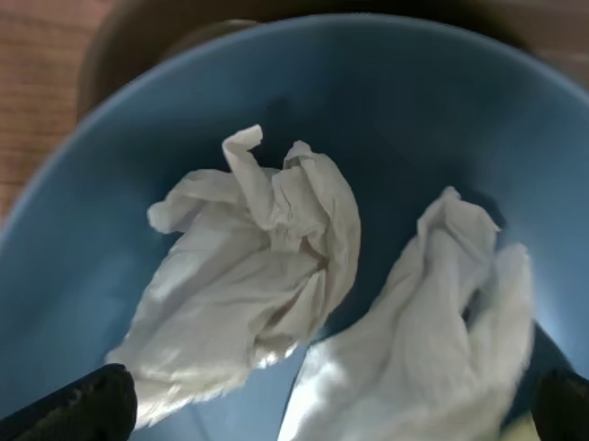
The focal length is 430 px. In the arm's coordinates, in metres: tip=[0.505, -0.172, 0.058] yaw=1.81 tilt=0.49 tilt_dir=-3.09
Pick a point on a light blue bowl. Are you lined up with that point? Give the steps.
Light blue bowl: at (431, 107)
Where the gripper would land: (315, 339)
Offset right in the image ≈ 0.032 m
Offset up in the image ≈ 0.073 m
Image right, in the arm's axes = (cos(yaw), sin(yaw)) = (cos(1.81), sin(1.81)) = (-0.237, 0.972)
Image up, in the arm's axes = (-sin(yaw), cos(yaw)) = (-0.972, -0.237)
Move = offset right × image right + offset up × image up = 0.032 × (-0.237, 0.972) + 0.073 × (-0.972, -0.237) = (-0.079, 0.014) m
Goal = tip + move = (0.505, -0.172) + (-0.079, 0.014) = (0.426, -0.158) m
Length of the move = √((-0.079)² + 0.014²) = 0.080 m
Lined up (within 0.02 m)? 0.080 ≥ 0.02, so no
